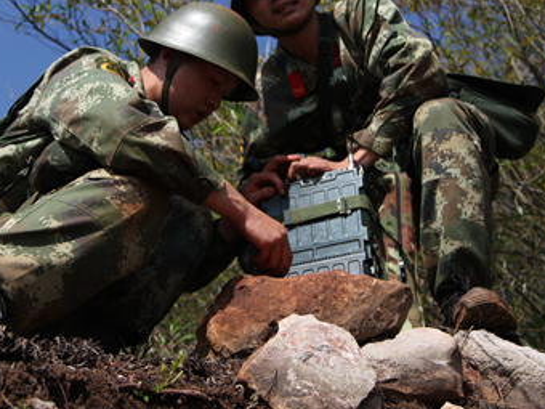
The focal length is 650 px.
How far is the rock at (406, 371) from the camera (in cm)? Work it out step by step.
Opposite edges: (361, 353), (460, 353)
True size ~ 27.8 cm
Apparent size = 460 - 361 = 99 px
Depth = focal length * true size / apparent size = 650 * 27.8 / 99 = 182.5 cm
